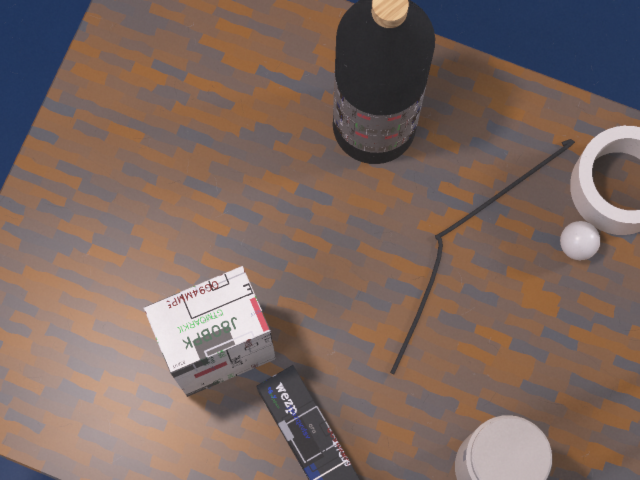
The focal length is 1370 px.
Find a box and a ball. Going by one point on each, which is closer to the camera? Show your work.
Box: at (211, 331), depth ≈ 121.6 cm
Ball: at (580, 240), depth ≈ 136.8 cm
Comparison: 121.6 < 136.8
Closer to the camera: box
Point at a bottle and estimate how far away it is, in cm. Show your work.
Location: (380, 77)
Edges: (334, 79), (426, 83)
Apparent size = √((426 - 334)² + (83 - 79)²) = 92 px
Actual size ≈ 8.5 cm
Depth = focal length × actual size / apparent size = 1370 × 8.5 / 92 = 126.6 cm
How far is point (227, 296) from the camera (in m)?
1.224
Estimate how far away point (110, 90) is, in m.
1.445
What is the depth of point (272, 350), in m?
1.320
